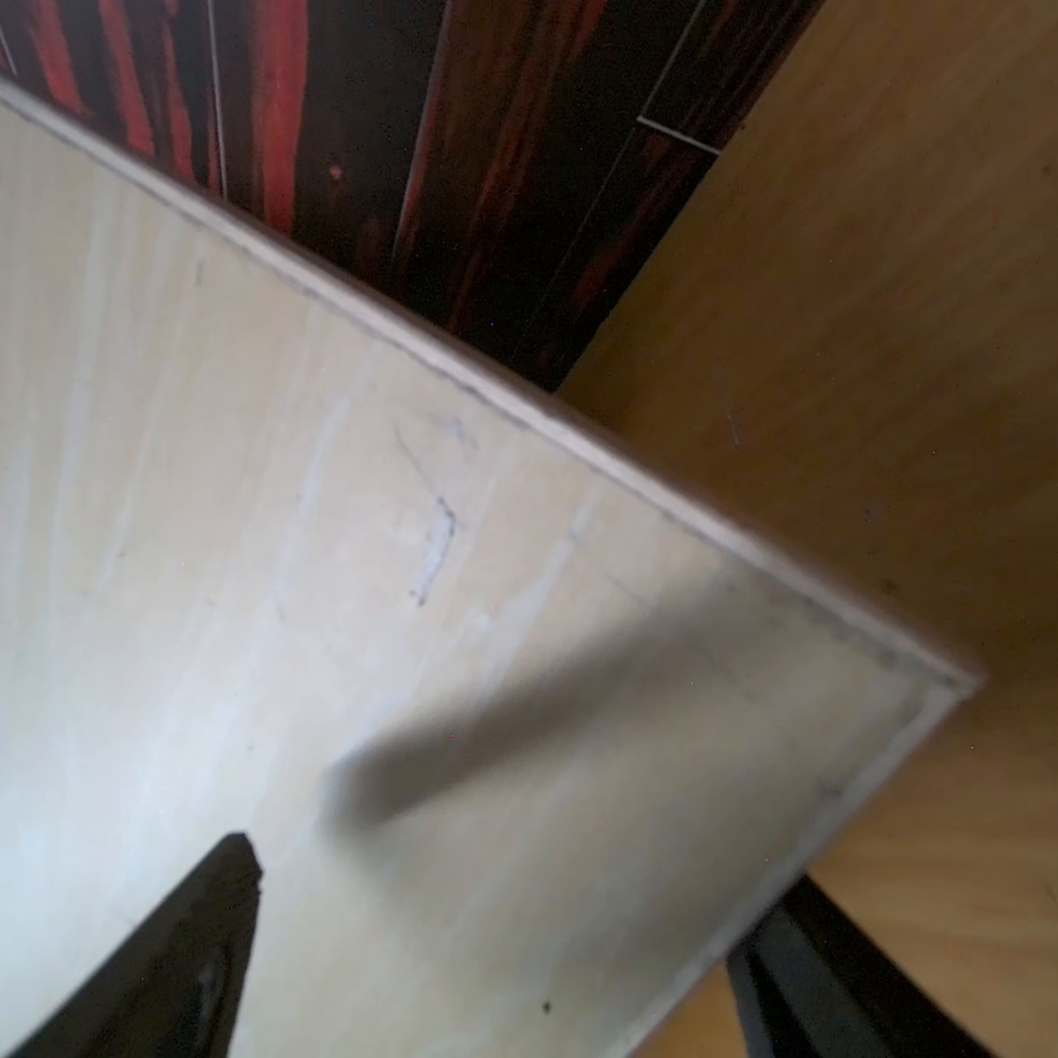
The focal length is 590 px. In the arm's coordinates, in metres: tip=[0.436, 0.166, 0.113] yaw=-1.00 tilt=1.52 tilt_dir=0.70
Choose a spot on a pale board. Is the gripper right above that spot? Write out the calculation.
Pale board: at (167, 563)
Going straight down, the gripper lands at: (498, 868)
Gap right in the image ≈ 0.007 m (as if seen from straight overhead; perspective puts the point's pixel left of the landing spot)
Gap up in the image ≈ 0.036 m
Image right, in the arm's axes = (cos(yaw), sin(yaw)) = (cos(-1.00), sin(-1.00)) = (0.540, -0.841)
Image up, in the arm's axes = (-sin(yaw), cos(yaw)) = (0.841, 0.540)
Move = gap right × image right + gap up × image up = 0.007 × (0.540, -0.841) + 0.036 × (0.841, 0.540) = (0.034, 0.014) m
New position = tip + move = (0.436, 0.166) + (0.034, 0.014) = (0.470, 0.180) m
Length of the move = √(0.034² + 0.014²) = 0.037 m
Lined up (within 0.02 m)? 0.037 ≥ 0.02, so no
